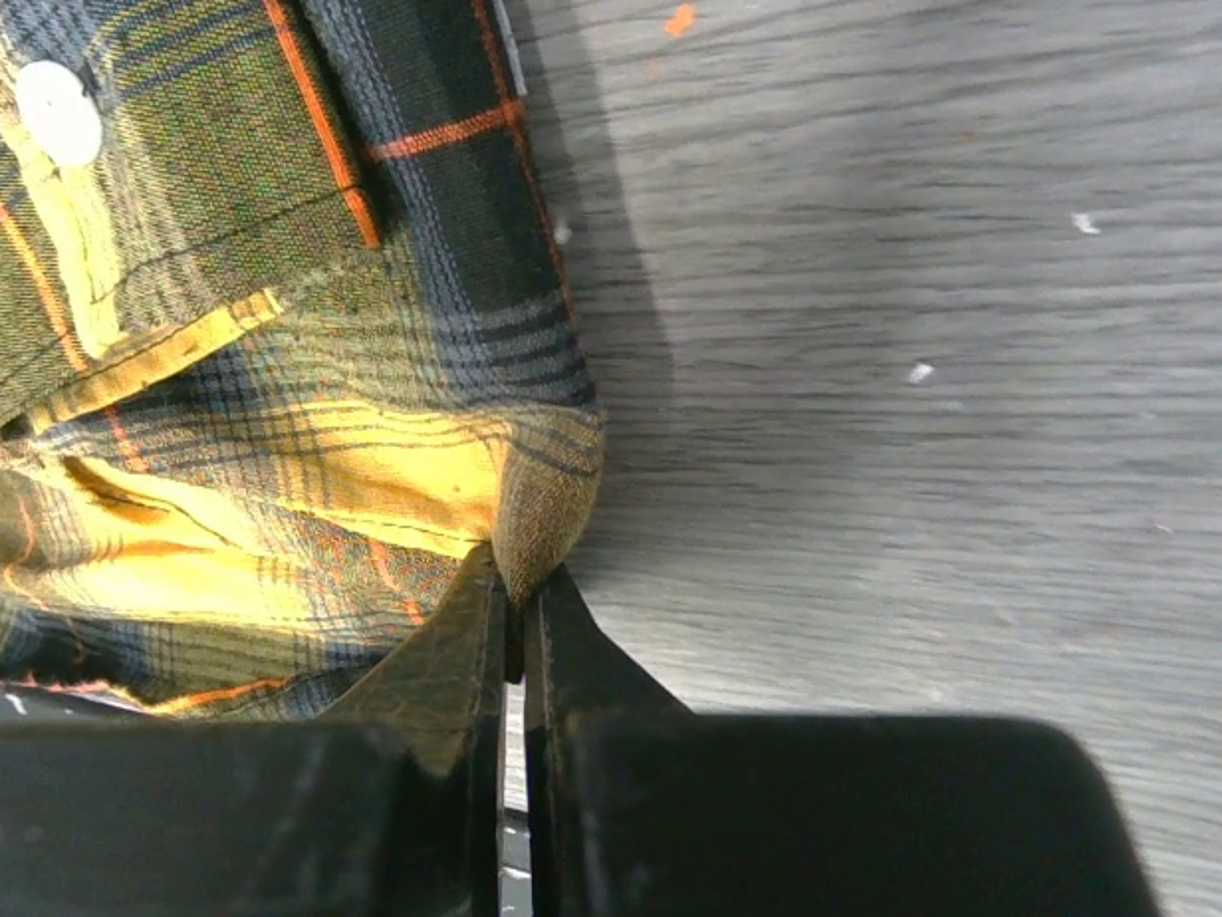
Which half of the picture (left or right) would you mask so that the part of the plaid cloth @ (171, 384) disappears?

left

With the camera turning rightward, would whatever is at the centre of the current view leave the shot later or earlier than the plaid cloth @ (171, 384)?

later

